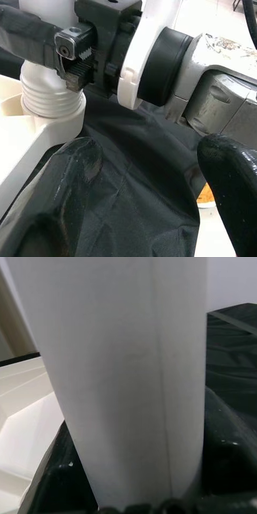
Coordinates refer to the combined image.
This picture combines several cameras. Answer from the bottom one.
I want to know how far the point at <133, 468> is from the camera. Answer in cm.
Approximately 5.4 cm.
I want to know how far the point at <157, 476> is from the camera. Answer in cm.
Approximately 5.6 cm.
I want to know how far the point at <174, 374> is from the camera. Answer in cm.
Approximately 5.5 cm.
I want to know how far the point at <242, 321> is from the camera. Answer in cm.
Approximately 43.8 cm.
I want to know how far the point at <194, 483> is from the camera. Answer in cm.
Approximately 6.1 cm.
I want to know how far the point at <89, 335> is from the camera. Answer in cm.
Approximately 4.7 cm.
